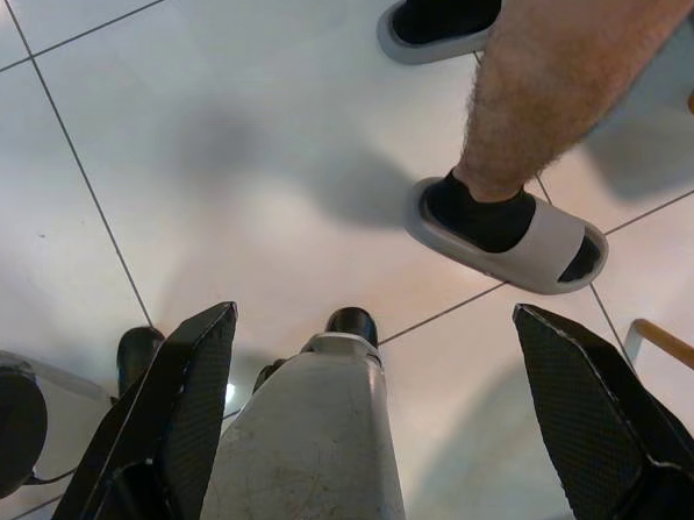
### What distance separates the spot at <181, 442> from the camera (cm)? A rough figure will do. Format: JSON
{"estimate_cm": 7}

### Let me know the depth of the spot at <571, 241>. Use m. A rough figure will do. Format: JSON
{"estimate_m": 0.59}

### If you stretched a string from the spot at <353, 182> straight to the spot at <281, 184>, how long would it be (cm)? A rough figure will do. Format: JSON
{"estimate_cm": 10}

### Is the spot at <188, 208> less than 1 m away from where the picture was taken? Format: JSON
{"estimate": true}

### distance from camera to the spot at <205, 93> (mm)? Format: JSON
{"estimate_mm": 650}

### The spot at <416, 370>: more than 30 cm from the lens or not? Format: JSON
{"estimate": true}

